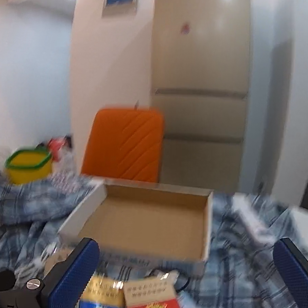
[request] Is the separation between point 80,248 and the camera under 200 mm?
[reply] Yes
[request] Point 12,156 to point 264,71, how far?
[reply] 1599 mm
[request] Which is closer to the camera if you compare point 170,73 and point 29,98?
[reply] Point 170,73
